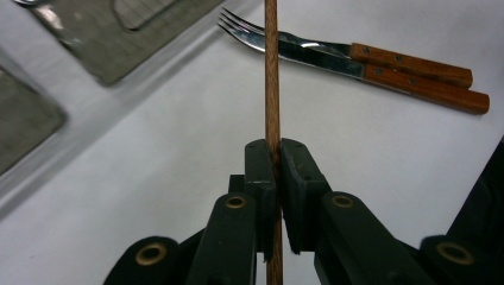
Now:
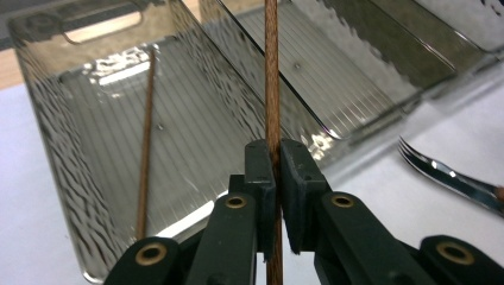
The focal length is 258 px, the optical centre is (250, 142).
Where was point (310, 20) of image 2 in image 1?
out of view
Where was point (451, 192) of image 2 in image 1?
[298, 66]
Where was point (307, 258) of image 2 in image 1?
[104, 198]
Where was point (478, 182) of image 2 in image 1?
[328, 45]
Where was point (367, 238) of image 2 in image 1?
on the gripper
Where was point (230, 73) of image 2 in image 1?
out of view
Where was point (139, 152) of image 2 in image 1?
out of view
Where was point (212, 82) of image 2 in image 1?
out of view
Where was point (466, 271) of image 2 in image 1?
on the gripper
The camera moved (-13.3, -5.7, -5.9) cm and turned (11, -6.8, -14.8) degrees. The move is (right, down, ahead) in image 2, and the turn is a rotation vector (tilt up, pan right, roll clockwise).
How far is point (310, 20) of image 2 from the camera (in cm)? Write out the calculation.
Same point in image 1: out of view, so can't triangulate
Depth by eye ≈ 37.7 cm
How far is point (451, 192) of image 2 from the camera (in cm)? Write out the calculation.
Same point in image 1: (298, 66)
Lens distortion: small
Corrected for the turn = (298, 66) rotated by (-11, 6.8, 14.8) degrees = (340, 134)
Disparity in x = 340 − 451 = -111 px
Pixels from centre = 340 − 250 = 90 px
Depth = (focal length × move right − pixels from centre × move ahead) / disparity = (258 × (-13.3) − 90 × (-5.9)) / (-111) = (-3431.4 − (-531)) / (-111) = -2900.4 / (-111) = 26.1 cm
